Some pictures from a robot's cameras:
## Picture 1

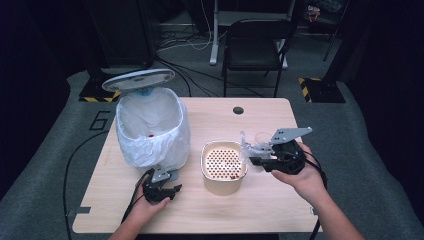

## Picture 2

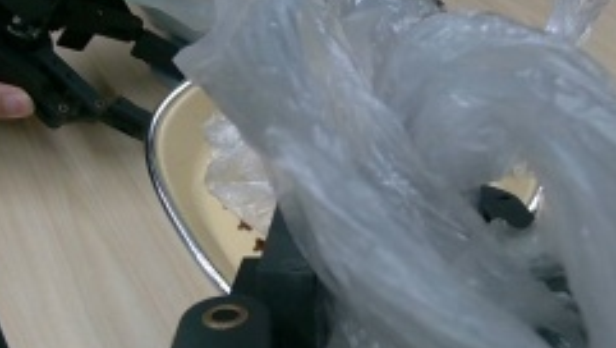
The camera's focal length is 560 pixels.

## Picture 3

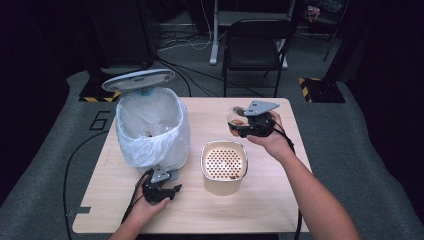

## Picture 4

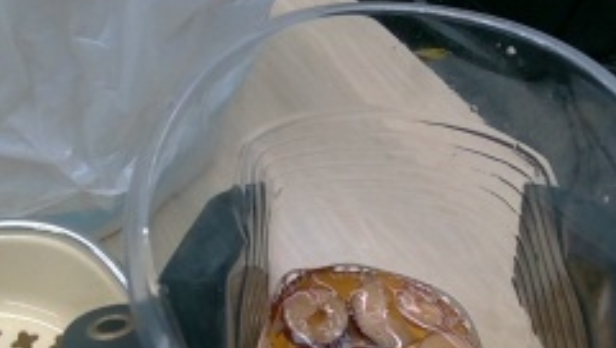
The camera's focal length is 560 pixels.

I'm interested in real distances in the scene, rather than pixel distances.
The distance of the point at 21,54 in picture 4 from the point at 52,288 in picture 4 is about 8.4 cm.
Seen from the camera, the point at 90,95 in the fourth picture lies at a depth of 23.2 cm.
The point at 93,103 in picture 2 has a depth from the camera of 33.9 cm.
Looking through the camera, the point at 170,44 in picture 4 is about 23.4 cm away.
